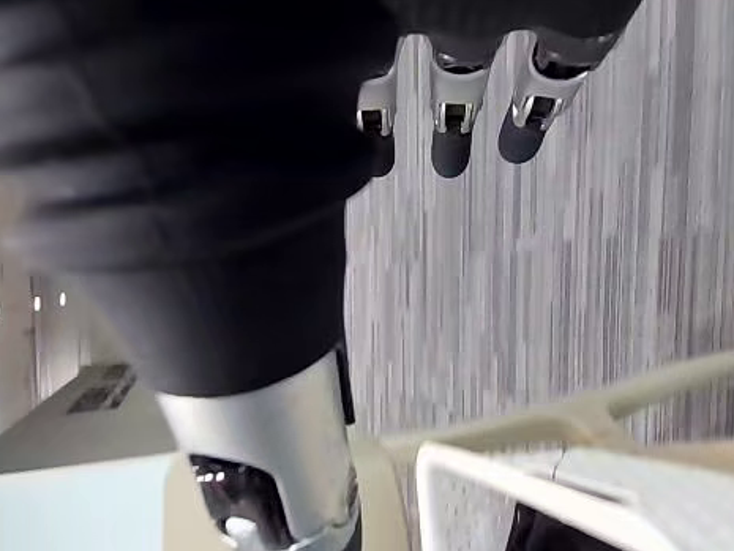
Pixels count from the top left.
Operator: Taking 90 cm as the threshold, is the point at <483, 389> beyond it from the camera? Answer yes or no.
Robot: yes
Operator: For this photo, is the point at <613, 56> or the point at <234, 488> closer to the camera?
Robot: the point at <234, 488>
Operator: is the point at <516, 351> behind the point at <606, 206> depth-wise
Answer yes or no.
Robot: yes
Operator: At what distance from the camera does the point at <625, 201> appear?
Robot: 84.0 cm
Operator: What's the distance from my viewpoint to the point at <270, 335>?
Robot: 6.3 cm
